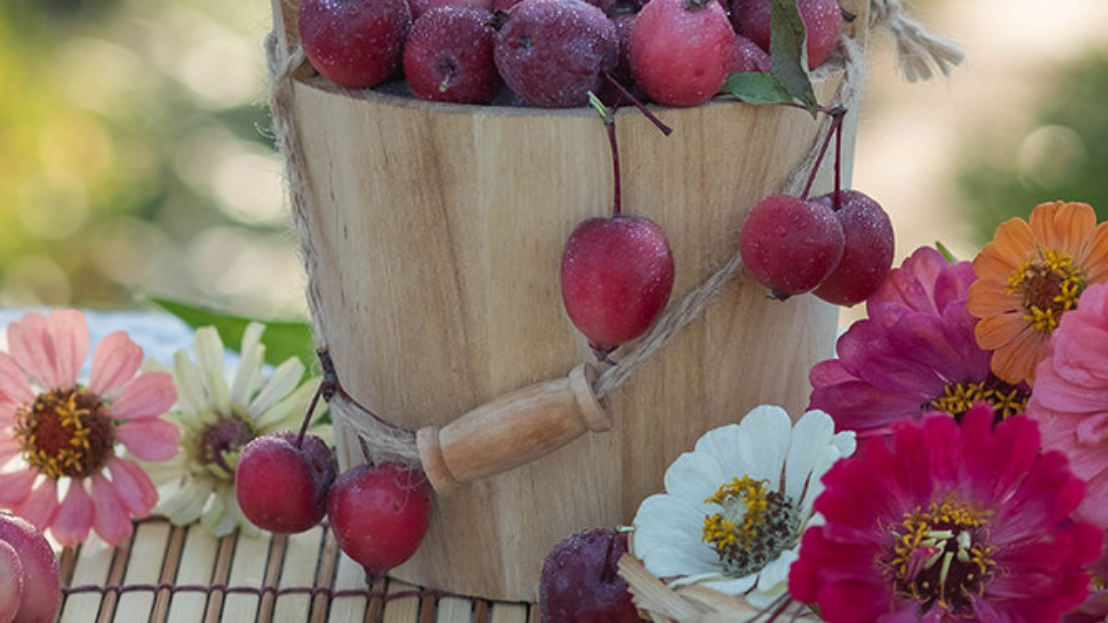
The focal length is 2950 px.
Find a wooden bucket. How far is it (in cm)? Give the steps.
Pixel: (494, 303)
Edges: (309, 279), (834, 309)
Size in pixels = √((834 - 309)² + (309 - 279)²) = 526 px
Physical size ≈ 12.9 cm
Depth = focal length × physical size / size in pixels = 2950 × 12.9 / 526 = 72.3 cm
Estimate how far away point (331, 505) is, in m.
0.732
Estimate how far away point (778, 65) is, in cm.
68.8
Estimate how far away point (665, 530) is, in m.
0.690
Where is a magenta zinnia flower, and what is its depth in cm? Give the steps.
Pixel: (947, 542)
Edges: (791, 590), (1073, 502)
Size in pixels = √((1073 - 791)² + (590 - 502)²) = 295 px
Physical size ≈ 6.5 cm
Depth = focal length × physical size / size in pixels = 2950 × 6.5 / 295 = 65.0 cm
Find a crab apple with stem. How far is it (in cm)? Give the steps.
Pixel: (615, 268)
Edges: (603, 359), (612, 112)
Size in pixels = √((612 - 603)² + (359 - 112)²) = 247 px
Physical size ≈ 5.8 cm
Depth = focal length × physical size / size in pixels = 2950 × 5.8 / 247 = 69.3 cm
